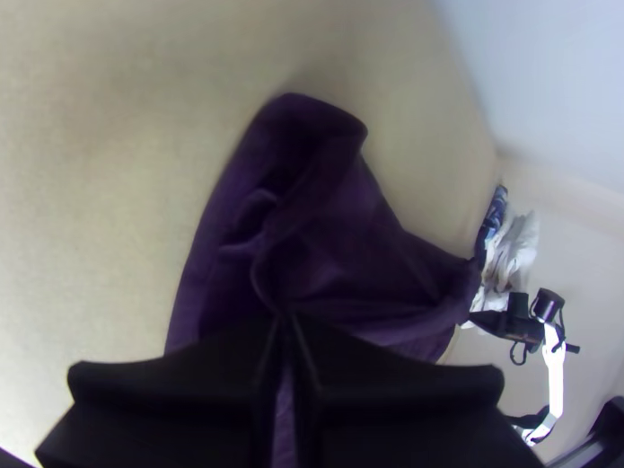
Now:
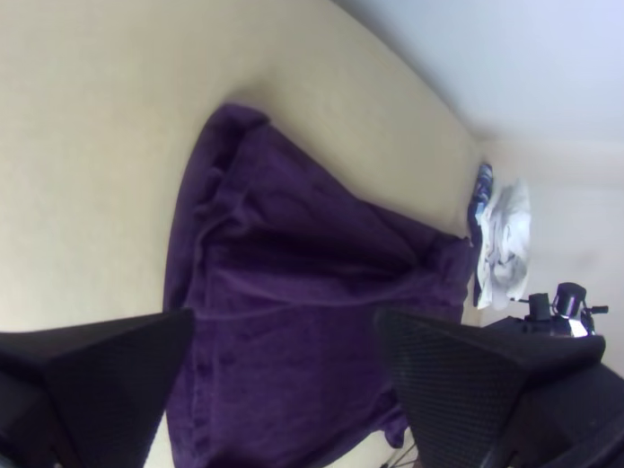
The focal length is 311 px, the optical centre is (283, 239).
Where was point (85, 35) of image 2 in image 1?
out of view
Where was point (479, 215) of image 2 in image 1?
[489, 240]
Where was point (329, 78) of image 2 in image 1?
[404, 78]
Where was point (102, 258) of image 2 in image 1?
[84, 315]
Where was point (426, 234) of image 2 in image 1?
[445, 263]
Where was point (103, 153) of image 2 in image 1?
[91, 151]
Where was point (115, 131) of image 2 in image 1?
[115, 114]
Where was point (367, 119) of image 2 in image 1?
[427, 132]
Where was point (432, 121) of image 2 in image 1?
[474, 139]
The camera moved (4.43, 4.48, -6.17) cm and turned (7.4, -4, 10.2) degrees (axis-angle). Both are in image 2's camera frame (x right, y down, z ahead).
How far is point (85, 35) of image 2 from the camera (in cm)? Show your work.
Match in image 1: out of view, so can't triangulate
Estimated depth ~ 13.5 cm
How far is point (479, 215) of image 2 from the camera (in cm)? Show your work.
Match in image 1: (489, 240)
Lens distortion: too large to triangulate
Estimated depth ~ 60.8 cm
